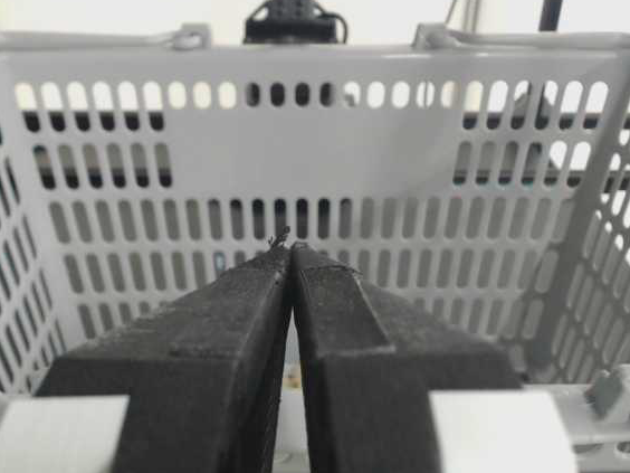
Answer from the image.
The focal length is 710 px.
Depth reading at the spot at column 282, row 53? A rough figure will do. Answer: The camera is 17 inches from the spot at column 282, row 53.
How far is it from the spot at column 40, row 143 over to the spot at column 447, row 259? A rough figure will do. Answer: 12 inches
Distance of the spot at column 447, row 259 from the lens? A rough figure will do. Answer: I'd estimate 22 inches.
